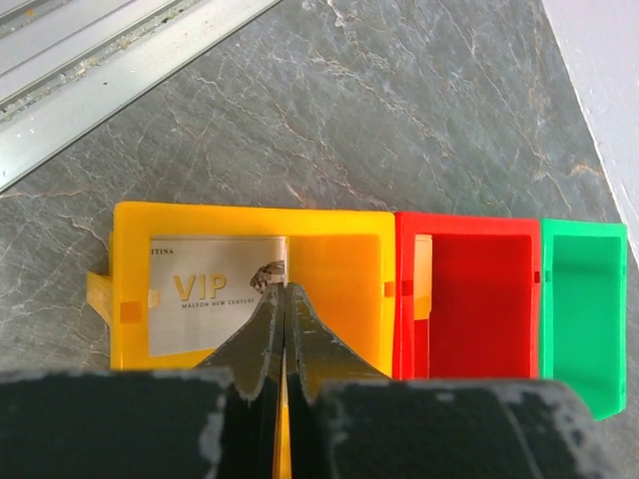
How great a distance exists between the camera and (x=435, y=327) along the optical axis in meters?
0.318

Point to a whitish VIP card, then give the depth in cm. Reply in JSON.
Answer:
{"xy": [205, 294], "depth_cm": 20.8}

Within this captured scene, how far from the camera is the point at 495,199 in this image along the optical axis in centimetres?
37.7

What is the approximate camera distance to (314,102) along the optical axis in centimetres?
26.7

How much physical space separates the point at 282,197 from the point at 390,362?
0.112m

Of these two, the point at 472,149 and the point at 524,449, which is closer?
the point at 524,449

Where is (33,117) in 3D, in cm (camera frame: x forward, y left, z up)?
(18.2, 12.7, 5.4)

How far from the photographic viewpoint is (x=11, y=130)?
0.177 meters

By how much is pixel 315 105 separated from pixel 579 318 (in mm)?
271

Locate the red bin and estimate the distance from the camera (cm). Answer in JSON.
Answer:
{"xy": [470, 299], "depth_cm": 29.6}

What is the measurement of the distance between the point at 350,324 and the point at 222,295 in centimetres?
6.5

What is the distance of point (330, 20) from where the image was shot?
27.4cm

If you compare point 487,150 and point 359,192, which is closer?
point 359,192

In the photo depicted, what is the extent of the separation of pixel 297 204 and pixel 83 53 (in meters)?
0.134

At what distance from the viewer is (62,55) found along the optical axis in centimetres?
18.9

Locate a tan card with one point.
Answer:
(422,274)

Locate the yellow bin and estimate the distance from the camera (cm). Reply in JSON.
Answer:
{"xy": [341, 269], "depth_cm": 21.3}

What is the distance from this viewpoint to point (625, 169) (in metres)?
0.482

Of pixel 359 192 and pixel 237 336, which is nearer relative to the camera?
pixel 237 336

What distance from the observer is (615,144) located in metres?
0.470

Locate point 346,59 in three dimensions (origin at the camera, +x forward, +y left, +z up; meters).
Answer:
(0.281, -0.017, 0.117)
